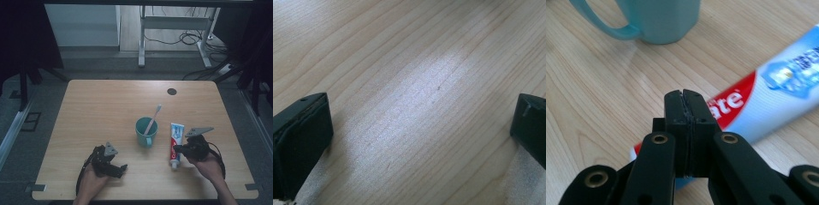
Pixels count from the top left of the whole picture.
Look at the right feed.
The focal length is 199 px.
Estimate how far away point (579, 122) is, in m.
0.176
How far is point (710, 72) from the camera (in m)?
0.175
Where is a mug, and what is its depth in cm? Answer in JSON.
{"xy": [654, 13], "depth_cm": 15.7}
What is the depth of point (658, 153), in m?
0.063
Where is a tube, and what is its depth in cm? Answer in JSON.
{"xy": [786, 85], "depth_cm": 13.3}
